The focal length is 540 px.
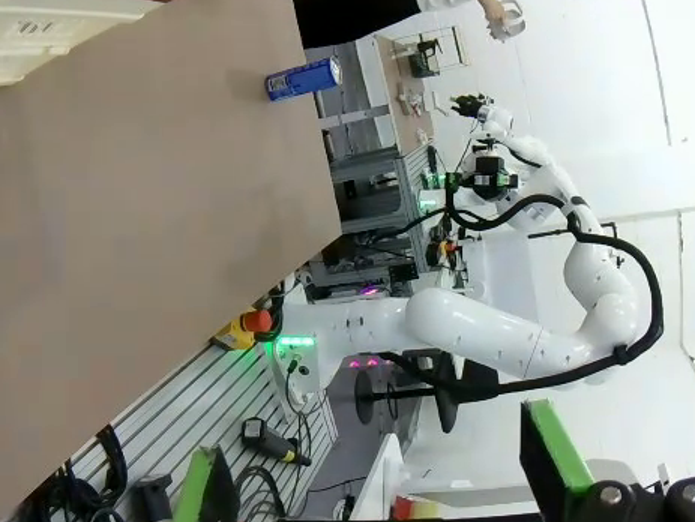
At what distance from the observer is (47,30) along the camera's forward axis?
33.4 cm

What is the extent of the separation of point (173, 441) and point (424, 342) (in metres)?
0.493

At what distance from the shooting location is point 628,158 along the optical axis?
13.424 ft

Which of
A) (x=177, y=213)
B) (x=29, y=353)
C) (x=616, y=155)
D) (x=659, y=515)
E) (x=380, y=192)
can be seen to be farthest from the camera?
(x=616, y=155)

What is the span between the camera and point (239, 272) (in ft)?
2.617

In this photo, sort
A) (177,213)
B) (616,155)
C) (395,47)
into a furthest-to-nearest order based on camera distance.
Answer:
(616,155), (395,47), (177,213)

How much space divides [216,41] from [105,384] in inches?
21.99

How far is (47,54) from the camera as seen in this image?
0.391 metres

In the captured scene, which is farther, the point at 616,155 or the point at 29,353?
the point at 616,155

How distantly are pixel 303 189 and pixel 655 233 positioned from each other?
416.4cm

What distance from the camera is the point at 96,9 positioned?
33.1 centimetres

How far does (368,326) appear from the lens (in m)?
1.058

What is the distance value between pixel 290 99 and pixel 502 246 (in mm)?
1793

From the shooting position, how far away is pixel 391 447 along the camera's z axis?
139.2cm

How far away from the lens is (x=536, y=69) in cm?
412.3

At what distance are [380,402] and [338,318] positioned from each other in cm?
295.5

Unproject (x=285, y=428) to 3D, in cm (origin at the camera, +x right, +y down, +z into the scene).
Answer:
(-13.0, 34.9, 109.7)

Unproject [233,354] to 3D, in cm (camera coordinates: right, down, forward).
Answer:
(-20.8, 16.9, 96.6)

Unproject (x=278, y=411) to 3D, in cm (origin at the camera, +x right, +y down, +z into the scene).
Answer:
(-14.3, 30.9, 108.6)

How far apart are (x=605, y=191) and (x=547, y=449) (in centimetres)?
468.8

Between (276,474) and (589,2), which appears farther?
(589,2)

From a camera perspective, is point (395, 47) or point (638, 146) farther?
point (638, 146)

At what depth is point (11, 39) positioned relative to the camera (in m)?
0.317
